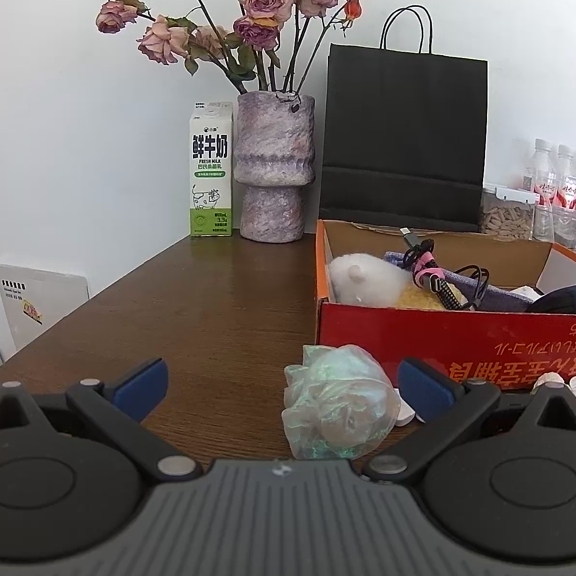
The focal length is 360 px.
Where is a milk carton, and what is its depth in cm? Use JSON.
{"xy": [212, 175], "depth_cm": 58.4}
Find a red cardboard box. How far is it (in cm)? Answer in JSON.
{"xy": [480, 339], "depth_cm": 20.1}
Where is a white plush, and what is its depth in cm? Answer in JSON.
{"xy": [364, 276], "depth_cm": 27.6}
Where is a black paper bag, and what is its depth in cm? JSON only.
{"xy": [403, 141], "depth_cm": 50.3}
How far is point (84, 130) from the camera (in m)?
0.697
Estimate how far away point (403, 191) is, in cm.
52.4
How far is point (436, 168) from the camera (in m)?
0.502
